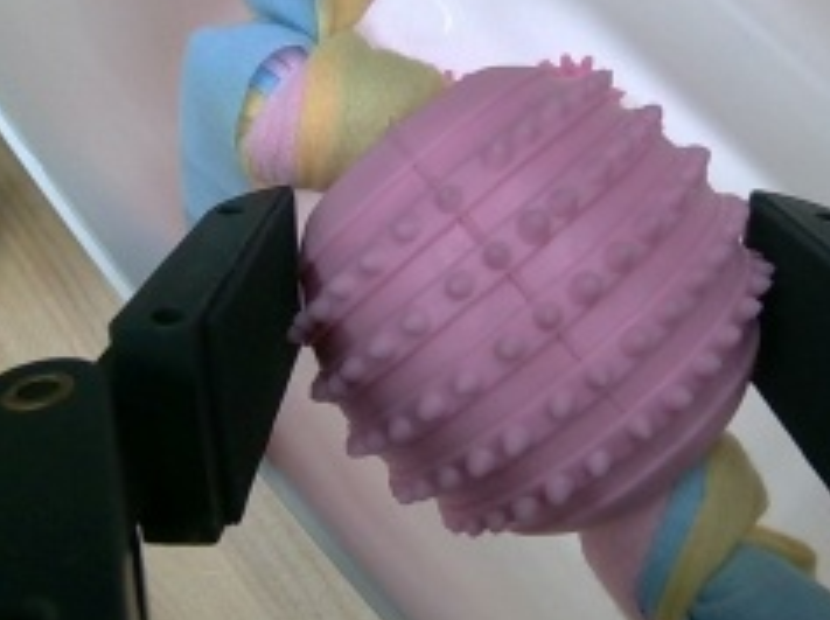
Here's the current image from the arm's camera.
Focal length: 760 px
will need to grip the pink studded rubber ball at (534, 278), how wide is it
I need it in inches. Just about 1.9in.
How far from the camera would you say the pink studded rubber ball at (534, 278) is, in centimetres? Approximately 7.9cm.
